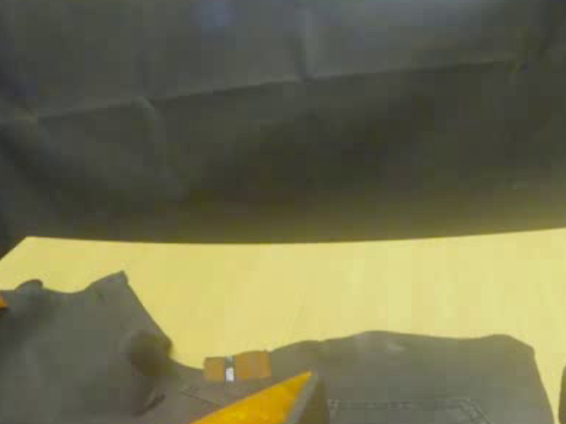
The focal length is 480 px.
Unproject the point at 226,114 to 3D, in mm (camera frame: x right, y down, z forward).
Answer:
(-76, -137, 585)

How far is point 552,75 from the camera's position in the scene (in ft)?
1.455

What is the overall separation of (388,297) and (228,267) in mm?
195

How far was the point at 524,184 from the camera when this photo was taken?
1.724 feet

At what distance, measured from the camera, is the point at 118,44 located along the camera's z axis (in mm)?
586

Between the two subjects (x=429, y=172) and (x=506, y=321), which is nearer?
(x=506, y=321)

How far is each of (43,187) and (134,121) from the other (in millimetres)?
304

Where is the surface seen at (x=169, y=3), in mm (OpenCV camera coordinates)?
(-163, -285, 532)

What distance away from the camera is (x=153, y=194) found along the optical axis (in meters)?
0.701

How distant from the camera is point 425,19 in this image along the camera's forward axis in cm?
45.0

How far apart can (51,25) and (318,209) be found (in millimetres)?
523

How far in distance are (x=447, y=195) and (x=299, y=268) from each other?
221 mm

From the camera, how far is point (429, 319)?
0.377m

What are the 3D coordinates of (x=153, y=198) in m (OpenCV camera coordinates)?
(-0.202, -0.018, 0.706)

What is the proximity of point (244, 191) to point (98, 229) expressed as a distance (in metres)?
0.330

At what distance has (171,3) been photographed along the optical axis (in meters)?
0.532

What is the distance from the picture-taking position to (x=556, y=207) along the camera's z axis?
20.83 inches

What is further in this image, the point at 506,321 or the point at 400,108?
the point at 400,108

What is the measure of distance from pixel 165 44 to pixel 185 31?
0.037 m

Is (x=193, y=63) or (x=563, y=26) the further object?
(x=193, y=63)

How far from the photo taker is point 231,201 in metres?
0.659
